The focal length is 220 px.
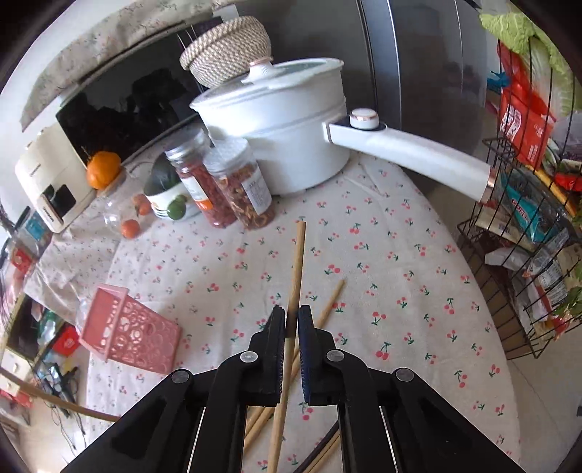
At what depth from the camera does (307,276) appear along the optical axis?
0.253m

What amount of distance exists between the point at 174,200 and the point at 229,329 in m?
0.204

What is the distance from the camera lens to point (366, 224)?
0.900 feet

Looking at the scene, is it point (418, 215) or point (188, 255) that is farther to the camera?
point (188, 255)

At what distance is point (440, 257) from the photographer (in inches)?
8.70

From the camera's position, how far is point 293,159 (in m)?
0.273

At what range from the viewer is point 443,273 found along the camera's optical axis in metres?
0.208

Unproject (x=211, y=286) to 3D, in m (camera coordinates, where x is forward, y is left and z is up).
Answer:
(0.275, 0.106, -0.040)

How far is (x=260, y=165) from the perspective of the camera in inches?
10.76

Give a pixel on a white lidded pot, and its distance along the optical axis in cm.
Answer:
(286, 134), 24.2 cm

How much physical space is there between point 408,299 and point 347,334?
72 mm

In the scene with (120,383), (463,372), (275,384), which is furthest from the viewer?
(120,383)

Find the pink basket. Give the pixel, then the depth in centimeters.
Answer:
(128, 332), 16.6 centimeters

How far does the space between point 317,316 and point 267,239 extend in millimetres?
127

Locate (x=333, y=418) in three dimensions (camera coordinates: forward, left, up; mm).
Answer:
(159, -36, -144)

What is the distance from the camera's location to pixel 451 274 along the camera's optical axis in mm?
205

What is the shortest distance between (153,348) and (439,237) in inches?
14.21

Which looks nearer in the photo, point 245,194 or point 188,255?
point 245,194

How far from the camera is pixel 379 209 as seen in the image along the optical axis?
0.283 metres
